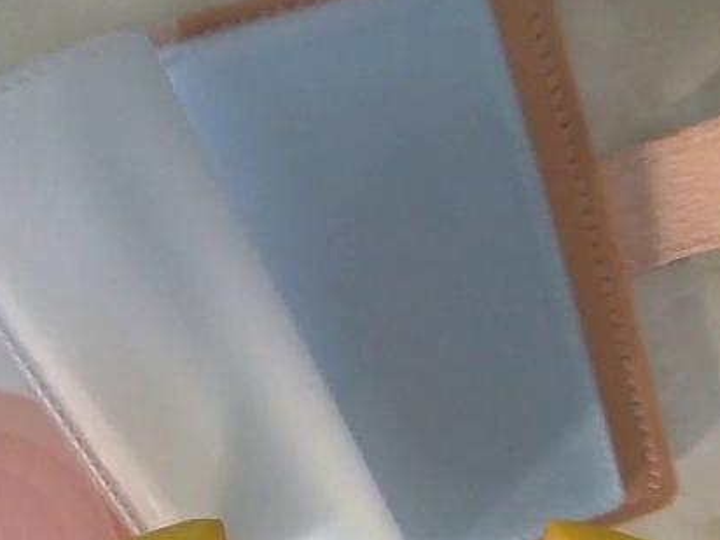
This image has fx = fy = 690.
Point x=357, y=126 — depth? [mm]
Approximately 117 millimetres.
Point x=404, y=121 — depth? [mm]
Approximately 118 millimetres.
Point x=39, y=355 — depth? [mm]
Approximately 104 millimetres.
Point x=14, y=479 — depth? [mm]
Approximately 115 millimetres.
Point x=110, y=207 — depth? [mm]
Approximately 103 millimetres.
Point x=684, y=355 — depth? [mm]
Approximately 126 millimetres.
